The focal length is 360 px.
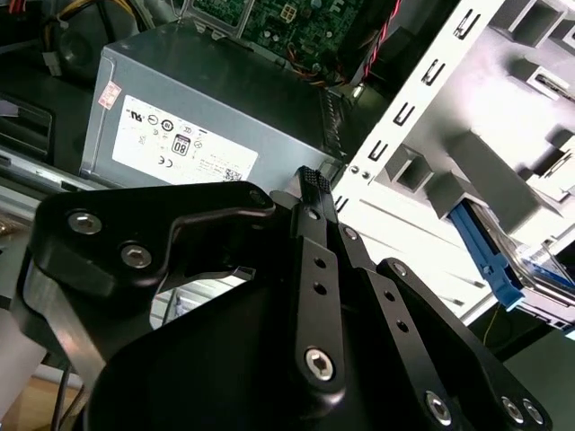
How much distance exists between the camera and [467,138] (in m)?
0.347

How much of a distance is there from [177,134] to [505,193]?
0.239 metres

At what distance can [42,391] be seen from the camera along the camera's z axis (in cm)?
87.4

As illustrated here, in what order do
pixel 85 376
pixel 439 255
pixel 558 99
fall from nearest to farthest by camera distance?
pixel 85 376 < pixel 558 99 < pixel 439 255

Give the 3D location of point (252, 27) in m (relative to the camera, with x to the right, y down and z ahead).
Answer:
(-0.028, -0.153, 0.289)

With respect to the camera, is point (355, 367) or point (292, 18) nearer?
point (355, 367)

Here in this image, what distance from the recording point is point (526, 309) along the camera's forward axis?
0.272 meters

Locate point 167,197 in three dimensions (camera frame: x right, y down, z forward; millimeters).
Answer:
(-32, -4, 94)

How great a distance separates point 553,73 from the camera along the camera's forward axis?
1.030 feet

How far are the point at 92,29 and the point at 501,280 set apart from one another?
1.302ft

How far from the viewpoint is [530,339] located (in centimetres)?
173.9

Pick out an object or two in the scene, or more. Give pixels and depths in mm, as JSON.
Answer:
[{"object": "disk", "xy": [489, 260], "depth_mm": 290}, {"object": "grey holder", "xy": [468, 170], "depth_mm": 325}]

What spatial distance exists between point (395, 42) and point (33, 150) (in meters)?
0.209

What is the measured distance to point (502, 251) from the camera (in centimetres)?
28.8

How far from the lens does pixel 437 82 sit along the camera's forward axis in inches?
6.45

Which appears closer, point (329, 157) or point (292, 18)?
point (329, 157)

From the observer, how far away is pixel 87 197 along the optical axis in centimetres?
8.0

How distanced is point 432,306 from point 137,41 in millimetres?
202
